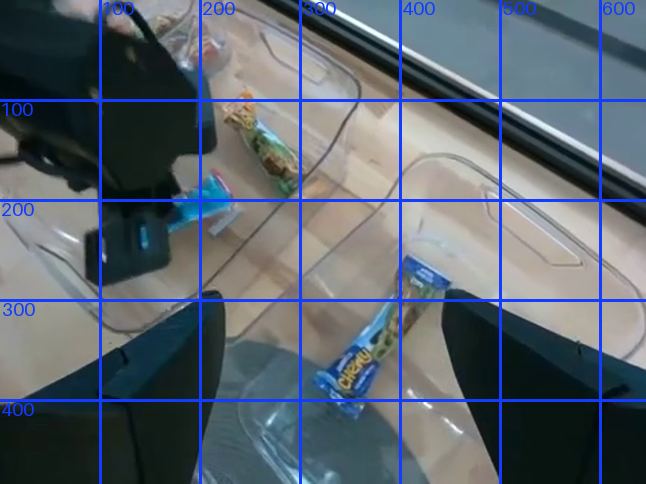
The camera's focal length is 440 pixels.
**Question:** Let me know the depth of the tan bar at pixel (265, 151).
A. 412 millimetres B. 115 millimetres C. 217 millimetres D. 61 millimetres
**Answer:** A

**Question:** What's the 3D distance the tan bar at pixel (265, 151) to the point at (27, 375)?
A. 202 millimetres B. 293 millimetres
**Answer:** B

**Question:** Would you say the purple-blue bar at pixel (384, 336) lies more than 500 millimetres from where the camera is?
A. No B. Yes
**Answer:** A

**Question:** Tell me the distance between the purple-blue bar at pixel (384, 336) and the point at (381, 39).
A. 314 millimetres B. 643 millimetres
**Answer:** A

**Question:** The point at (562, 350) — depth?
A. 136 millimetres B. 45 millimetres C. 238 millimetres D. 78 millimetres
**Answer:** D

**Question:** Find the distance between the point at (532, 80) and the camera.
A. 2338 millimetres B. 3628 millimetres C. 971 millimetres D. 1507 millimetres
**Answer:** D

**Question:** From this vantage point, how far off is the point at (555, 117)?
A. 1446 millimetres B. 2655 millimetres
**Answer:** A

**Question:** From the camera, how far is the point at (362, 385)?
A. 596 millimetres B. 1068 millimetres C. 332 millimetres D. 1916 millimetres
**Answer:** C

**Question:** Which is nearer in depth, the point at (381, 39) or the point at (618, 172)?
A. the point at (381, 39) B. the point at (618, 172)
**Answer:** B

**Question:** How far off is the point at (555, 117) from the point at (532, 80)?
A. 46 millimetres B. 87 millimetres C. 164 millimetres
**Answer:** C

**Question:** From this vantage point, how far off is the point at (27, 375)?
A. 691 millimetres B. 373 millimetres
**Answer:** B

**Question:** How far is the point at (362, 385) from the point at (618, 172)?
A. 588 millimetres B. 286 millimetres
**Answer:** B

